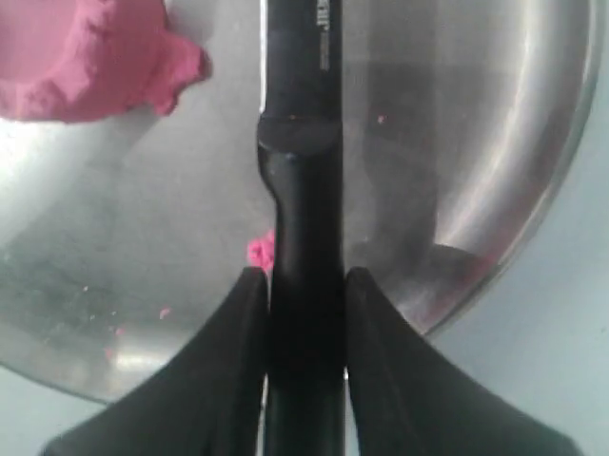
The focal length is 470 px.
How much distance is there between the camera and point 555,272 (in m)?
0.16

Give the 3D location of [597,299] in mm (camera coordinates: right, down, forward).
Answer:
(100, 32, 162)

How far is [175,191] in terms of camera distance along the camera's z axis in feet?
0.56

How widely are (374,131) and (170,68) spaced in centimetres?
7.2

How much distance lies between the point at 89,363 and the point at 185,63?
118 mm

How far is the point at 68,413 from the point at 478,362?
0.543ft

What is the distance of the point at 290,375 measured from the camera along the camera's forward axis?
11.0 cm

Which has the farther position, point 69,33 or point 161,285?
point 161,285

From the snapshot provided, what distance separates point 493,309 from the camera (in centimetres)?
16.6

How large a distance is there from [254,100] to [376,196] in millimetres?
53

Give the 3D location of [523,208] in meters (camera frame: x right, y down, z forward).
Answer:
(0.074, 0.000, 0.158)

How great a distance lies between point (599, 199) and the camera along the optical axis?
0.16 m

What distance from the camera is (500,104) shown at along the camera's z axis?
150 mm

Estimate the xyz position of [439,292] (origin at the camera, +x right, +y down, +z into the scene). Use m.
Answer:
(0.048, 0.030, 0.166)

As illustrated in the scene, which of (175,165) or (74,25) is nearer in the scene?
(74,25)

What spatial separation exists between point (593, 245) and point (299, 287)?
0.11 m

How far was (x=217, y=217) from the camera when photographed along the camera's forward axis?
169 mm

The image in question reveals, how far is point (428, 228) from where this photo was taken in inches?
6.36

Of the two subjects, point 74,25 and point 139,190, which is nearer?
point 74,25

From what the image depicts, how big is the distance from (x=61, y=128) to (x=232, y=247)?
0.07 m

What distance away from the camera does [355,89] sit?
6.15 inches
